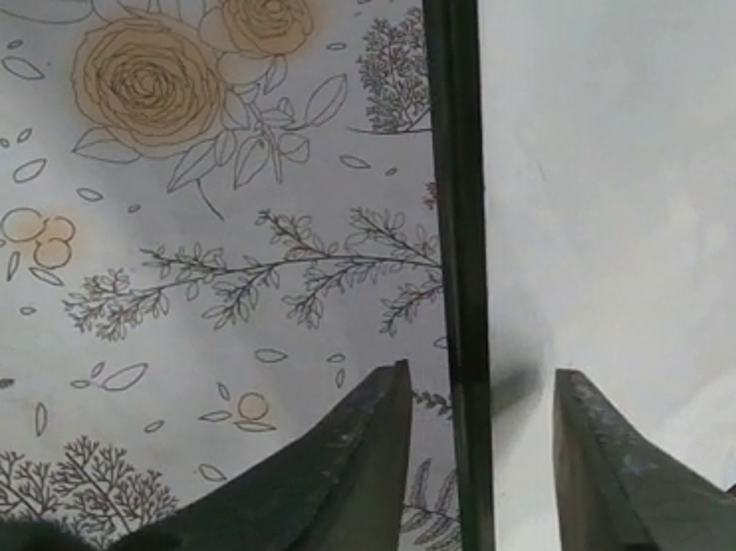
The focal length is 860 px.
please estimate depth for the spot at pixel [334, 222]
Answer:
Looks like 24.8 centimetres.
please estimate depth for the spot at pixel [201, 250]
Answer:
Looks like 23.5 centimetres.
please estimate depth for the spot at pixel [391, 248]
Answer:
Looks like 25.1 centimetres.
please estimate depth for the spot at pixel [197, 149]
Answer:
Looks like 24.2 centimetres.
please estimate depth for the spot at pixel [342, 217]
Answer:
Looks like 24.9 centimetres.
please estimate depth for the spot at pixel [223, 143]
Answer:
Looks like 24.4 centimetres.
